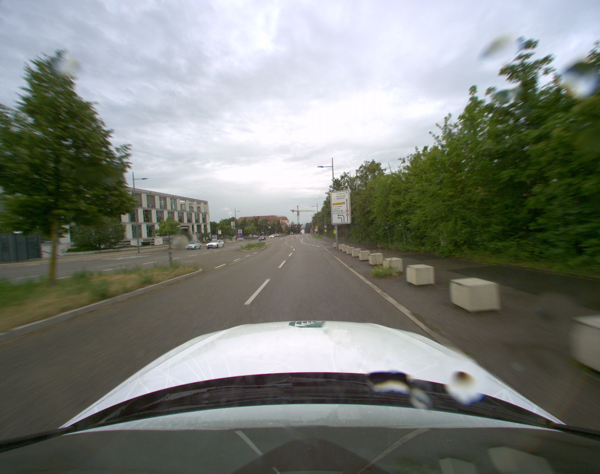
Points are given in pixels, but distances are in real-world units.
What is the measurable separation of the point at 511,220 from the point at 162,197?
75874 millimetres

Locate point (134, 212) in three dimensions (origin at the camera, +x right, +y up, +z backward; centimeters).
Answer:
(-624, 84, -825)

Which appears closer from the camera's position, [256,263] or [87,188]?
[87,188]

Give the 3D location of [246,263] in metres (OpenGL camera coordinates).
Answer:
(-3.18, -1.54, -12.42)

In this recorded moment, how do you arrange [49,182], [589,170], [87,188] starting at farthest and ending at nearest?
[87,188], [49,182], [589,170]

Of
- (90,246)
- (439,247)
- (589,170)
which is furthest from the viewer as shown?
(90,246)

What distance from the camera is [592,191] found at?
17.3 ft

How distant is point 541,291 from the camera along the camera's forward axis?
4595 mm

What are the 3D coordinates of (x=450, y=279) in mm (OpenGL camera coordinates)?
(2872, -844, -4413)

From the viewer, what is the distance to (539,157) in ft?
21.0

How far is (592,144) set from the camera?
5.19 meters

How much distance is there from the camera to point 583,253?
6.13 metres

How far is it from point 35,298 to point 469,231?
14320 mm

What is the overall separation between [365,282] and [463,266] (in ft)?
12.4

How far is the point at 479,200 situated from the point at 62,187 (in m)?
14.7

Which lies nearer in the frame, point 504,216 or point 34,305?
point 34,305

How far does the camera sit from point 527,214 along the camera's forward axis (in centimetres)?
862

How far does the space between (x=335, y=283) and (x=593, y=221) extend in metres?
6.54

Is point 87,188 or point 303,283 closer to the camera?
point 303,283

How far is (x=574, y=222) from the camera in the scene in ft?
20.8

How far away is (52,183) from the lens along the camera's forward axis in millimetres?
6621

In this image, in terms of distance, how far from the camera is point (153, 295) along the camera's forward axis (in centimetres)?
601

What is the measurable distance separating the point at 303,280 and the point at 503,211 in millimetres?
7749
